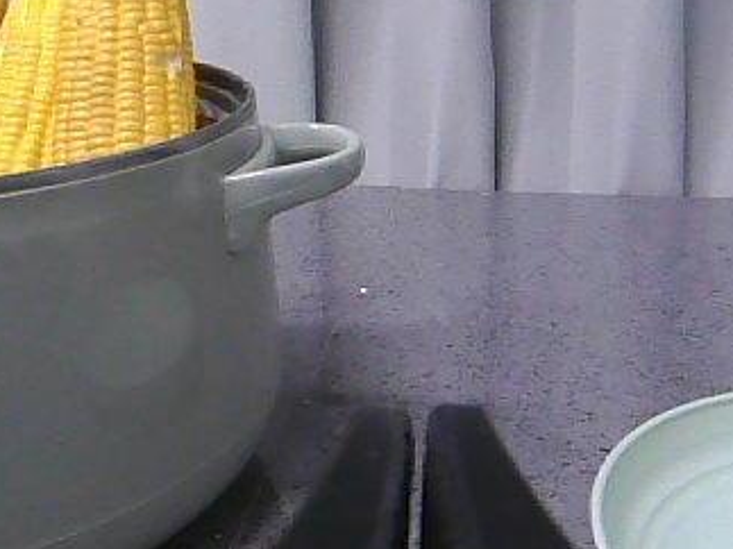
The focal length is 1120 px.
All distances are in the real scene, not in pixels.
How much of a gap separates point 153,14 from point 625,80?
42.7cm

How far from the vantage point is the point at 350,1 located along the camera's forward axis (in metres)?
0.760

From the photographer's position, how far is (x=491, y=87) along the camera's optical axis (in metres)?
0.753

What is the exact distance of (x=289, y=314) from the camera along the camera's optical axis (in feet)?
1.876

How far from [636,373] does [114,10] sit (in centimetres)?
26.7

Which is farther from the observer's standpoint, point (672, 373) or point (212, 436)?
point (672, 373)

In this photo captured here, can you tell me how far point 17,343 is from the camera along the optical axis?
290 millimetres

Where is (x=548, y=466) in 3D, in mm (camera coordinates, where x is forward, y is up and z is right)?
(419, -71, 67)

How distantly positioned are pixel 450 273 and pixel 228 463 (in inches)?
11.12

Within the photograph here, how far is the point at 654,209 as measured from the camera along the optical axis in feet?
2.393

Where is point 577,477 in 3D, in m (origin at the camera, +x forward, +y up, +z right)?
(0.412, -0.074, 0.077)

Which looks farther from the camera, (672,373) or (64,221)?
(672,373)

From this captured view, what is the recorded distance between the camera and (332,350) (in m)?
0.527

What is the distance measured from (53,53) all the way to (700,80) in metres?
0.472

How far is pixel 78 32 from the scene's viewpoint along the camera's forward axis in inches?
15.33

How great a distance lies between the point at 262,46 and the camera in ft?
2.504

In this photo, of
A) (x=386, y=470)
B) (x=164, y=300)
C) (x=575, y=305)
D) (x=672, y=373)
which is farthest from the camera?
(x=575, y=305)

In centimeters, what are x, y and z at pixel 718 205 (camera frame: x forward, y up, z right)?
(73.9, 4.6, 23.4)

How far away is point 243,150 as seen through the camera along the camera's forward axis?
34.9cm

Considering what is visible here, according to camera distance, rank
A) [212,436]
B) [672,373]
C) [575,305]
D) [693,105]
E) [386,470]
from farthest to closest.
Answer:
[693,105] → [575,305] → [672,373] → [212,436] → [386,470]

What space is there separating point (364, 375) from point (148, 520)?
17.9cm

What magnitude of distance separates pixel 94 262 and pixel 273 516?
0.133 metres

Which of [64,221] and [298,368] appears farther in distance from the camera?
[298,368]
